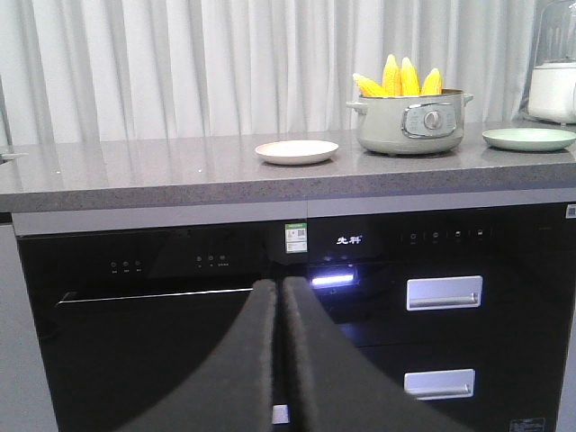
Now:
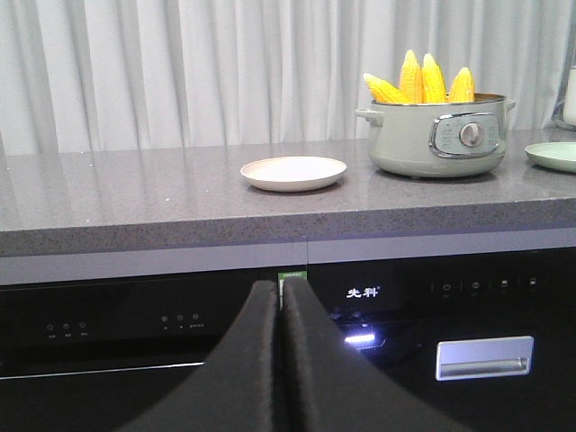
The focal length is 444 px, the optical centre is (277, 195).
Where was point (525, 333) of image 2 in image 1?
[475, 273]
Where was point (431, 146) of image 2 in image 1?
[403, 129]
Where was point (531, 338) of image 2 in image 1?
[480, 278]
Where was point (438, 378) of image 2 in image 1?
[408, 309]
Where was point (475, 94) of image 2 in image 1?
[442, 90]
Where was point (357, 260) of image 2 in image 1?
[344, 214]
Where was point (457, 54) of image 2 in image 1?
[437, 58]
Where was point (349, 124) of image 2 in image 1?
[345, 117]
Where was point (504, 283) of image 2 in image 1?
[458, 233]
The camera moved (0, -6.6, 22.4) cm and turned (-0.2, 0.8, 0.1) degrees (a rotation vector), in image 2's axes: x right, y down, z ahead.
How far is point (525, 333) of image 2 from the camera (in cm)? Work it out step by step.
Same point in image 1: (475, 273)
Lens distortion: small
With the camera's turn undone = (475, 273) rotated by (0.2, -0.8, -0.1) degrees = (468, 271)
Parallax in y = 271 - 333 = -62 px
Pixels from centre = 271 - 195 = 76 px
Depth = (focal length × move down - pixels from centre × move ahead) / parallax = (444 × (-6.6) - 76 × 22.4) / (-62) = (-2930.4 - 1702.4) / (-62) = -4632.8 / (-62) = 74.7 cm
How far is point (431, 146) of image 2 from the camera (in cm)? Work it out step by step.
Same point in image 1: (403, 129)
Lens distortion: small
With the camera's turn undone = (403, 129) rotated by (0.2, -0.8, -0.1) degrees = (396, 127)
Parallax in x = 396 - 431 = -35 px
Pixels from centre = 396 - 277 = 119 px
Depth = (focal length × move right - pixels from centre × move ahead) / parallax = (444 × 0 - 119 × 22.4) / (-35) = (0 - 2665.6) / (-35) = -2665.6 / (-35) = 76.2 cm
